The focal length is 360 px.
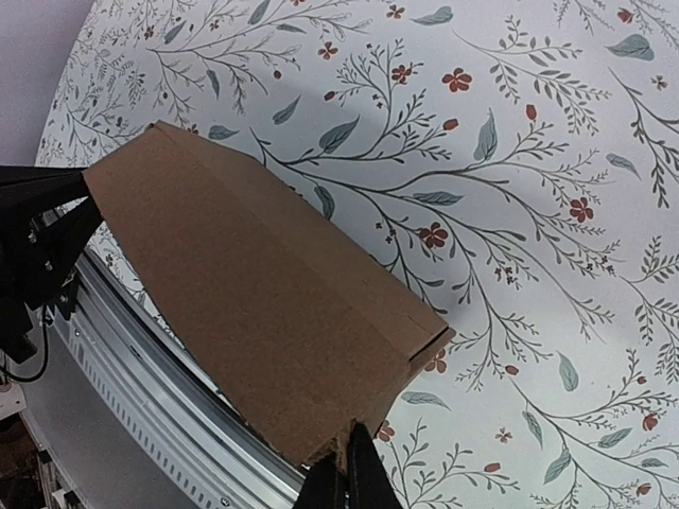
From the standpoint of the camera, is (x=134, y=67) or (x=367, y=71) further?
(x=134, y=67)

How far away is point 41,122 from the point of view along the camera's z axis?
1.425ft

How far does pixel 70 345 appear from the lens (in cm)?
38.4

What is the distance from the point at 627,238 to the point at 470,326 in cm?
10.7

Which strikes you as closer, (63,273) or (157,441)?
(63,273)

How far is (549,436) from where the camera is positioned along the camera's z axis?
0.585ft

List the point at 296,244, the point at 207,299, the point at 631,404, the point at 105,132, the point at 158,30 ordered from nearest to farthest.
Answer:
the point at 207,299
the point at 296,244
the point at 631,404
the point at 158,30
the point at 105,132

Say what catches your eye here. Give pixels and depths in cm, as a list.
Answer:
- box (255, 286): 11.1 cm
- rail (159, 403): 30.9 cm

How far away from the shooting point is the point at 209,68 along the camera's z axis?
27.0 centimetres

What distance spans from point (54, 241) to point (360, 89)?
206 millimetres

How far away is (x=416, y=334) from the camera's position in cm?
13.0

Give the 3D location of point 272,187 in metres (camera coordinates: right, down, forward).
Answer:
(-0.040, -0.038, 0.206)

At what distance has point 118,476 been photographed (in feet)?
1.21

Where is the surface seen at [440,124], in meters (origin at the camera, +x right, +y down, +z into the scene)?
(0.059, -0.076, 0.200)

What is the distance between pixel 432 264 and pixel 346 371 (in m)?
0.12

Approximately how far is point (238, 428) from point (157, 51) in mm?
372

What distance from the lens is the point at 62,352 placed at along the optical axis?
0.40 meters

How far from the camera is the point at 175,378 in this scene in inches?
11.98
